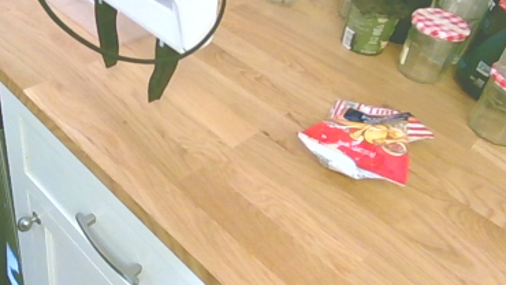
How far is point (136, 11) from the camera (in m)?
0.568
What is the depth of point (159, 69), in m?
0.586
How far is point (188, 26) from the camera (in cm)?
51.1
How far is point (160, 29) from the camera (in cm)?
54.7
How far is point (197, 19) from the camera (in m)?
0.512
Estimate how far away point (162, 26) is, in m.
0.544
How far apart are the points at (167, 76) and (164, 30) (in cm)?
7.5
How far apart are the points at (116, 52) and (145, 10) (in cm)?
12.5
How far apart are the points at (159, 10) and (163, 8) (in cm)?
0.7
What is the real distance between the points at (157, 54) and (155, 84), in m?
0.040
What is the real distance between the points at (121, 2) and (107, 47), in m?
0.084
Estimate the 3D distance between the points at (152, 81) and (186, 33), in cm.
10.6
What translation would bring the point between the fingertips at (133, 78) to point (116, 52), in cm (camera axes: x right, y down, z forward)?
-2.2, -3.3, 1.6
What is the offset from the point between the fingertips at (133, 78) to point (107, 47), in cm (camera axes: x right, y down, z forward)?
-3.2, -3.9, -0.1
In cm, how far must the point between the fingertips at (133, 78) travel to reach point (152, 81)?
5.3
